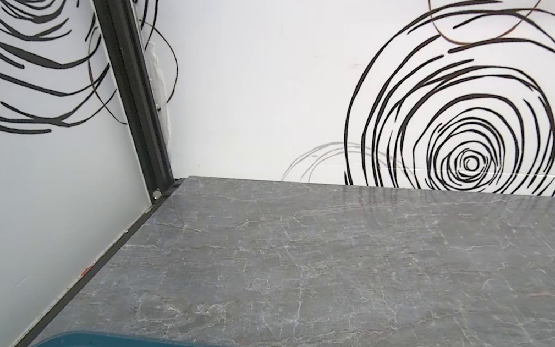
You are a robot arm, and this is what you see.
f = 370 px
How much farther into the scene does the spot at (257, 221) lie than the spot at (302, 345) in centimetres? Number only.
15.6
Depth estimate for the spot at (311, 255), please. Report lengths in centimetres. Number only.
35.5
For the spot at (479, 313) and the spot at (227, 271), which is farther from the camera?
spot at (227, 271)
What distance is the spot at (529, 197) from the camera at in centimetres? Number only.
42.0
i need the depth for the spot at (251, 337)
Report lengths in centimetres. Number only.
27.2
